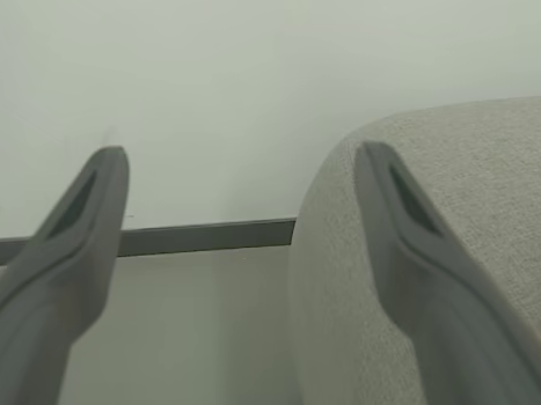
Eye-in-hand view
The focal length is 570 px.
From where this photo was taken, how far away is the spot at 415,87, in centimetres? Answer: ~79.2 centimetres
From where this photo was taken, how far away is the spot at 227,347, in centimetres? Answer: ~77.0 centimetres
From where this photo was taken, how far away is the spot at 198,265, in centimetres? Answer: ~89.8 centimetres
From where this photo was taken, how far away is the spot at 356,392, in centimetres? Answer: ~37.7 centimetres
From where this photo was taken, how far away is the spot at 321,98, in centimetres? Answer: ~78.6 centimetres
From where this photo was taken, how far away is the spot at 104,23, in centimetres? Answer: ~68.5 centimetres
